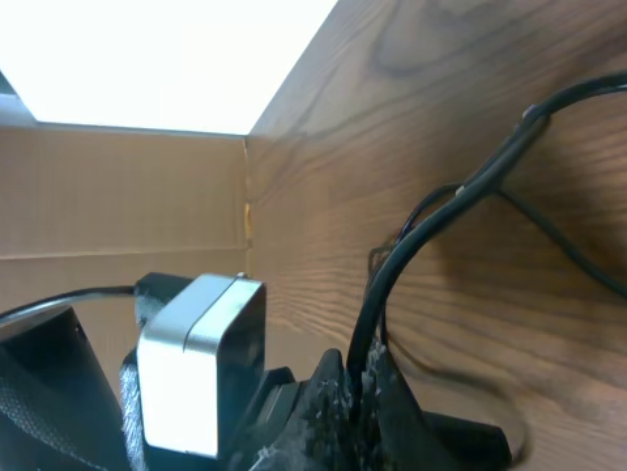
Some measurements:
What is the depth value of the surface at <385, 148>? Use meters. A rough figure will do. 0.35 m.
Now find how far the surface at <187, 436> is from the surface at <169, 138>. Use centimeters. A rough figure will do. 74 cm.
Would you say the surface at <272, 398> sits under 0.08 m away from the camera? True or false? False.
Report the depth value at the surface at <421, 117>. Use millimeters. 298 mm.
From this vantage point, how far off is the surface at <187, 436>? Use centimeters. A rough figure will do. 14 cm.
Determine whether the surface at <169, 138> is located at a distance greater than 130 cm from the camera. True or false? False.
